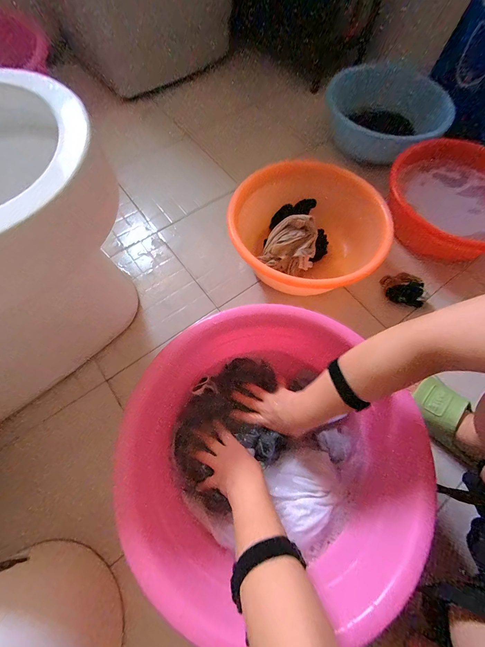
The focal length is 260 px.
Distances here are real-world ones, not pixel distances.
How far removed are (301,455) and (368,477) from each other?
11.8cm

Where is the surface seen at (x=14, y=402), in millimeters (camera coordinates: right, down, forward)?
(-453, 157, 520)

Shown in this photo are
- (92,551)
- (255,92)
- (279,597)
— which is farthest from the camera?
(255,92)

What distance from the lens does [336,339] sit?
467 mm

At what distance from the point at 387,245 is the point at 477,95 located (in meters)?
0.35

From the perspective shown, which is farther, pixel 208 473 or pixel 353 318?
pixel 353 318

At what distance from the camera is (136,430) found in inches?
18.71

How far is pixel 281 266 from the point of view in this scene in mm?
649

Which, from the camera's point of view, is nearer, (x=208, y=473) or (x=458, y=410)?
(x=208, y=473)

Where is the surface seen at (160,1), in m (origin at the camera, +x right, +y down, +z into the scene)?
(-0.175, -0.687, 0.560)

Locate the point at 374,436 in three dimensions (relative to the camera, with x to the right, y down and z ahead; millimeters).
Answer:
(235, 201, 466)

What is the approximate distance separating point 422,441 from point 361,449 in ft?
0.33

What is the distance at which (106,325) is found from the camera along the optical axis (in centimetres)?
58.4

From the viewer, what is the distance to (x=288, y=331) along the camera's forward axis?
1.622 feet

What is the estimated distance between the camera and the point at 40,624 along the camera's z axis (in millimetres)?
350

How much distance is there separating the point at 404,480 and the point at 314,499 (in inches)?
5.83

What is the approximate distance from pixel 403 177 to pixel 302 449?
2.629 feet

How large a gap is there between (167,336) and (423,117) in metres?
0.81

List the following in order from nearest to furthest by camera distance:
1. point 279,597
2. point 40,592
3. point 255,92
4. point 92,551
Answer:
point 279,597 < point 40,592 < point 92,551 < point 255,92

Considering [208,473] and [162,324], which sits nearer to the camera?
[208,473]

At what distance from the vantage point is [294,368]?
0.54 metres

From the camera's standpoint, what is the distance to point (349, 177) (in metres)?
0.65

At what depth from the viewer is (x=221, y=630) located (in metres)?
0.32
